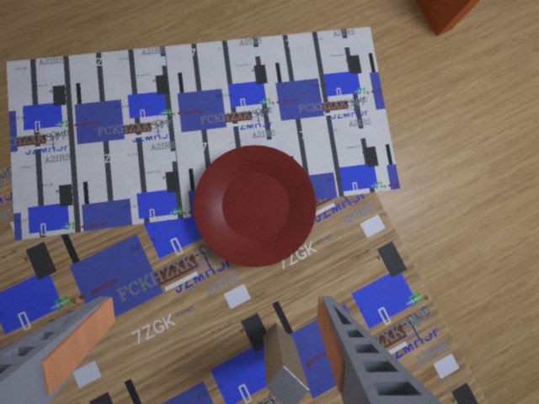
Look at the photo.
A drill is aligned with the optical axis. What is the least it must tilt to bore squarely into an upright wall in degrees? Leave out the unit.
84
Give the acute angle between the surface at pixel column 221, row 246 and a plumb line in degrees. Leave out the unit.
71
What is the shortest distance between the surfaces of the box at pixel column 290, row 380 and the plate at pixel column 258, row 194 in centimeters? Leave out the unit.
8.9
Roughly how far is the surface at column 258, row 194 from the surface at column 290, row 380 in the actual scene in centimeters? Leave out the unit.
24.6
